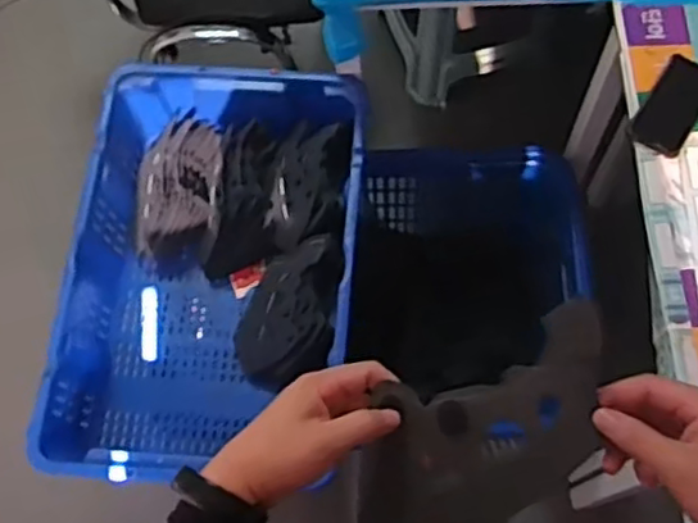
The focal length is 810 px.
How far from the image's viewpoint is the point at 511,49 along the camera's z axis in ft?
6.792

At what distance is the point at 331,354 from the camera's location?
1.187 meters

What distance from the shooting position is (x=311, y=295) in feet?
4.241

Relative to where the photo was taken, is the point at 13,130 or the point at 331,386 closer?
the point at 331,386

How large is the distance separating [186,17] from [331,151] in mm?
446

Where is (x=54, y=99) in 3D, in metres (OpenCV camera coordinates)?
(-0.675, -0.372, 1.889)

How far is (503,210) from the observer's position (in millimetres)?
1569

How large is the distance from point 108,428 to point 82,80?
2.960 feet

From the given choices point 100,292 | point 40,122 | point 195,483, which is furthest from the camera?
point 40,122

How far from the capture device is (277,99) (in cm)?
137.8

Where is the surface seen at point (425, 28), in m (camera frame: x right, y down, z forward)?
(0.176, -0.528, 1.838)

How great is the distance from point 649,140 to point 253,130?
66.0 cm

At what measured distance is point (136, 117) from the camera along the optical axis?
139.7 centimetres

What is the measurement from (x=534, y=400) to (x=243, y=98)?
3.210 ft

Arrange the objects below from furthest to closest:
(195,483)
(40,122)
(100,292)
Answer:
(40,122)
(100,292)
(195,483)

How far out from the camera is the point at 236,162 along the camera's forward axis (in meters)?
1.403

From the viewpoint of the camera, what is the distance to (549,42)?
77.80 inches

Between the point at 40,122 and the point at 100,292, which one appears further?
the point at 40,122

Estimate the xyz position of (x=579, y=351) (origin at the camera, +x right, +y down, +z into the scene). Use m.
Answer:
(0.152, 0.060, 0.525)

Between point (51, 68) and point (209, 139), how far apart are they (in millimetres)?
645

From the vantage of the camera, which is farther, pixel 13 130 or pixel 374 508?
pixel 13 130

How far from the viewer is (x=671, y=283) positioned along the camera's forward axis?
0.986 m

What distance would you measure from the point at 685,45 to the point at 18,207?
5.013ft
